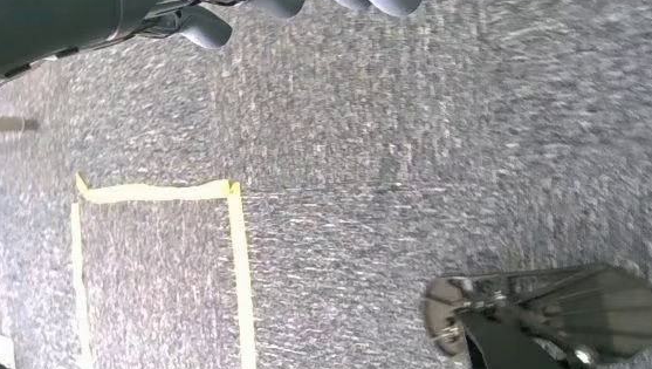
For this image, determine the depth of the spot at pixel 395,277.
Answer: ~61.1 centimeters
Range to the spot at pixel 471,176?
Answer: ~55.4 centimeters
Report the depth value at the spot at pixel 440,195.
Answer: ~57.6 centimeters
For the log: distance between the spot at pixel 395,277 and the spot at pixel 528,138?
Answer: ~21.6 centimeters
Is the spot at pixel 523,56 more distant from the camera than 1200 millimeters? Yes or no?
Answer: no
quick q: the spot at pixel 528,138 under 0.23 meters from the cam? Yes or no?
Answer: no
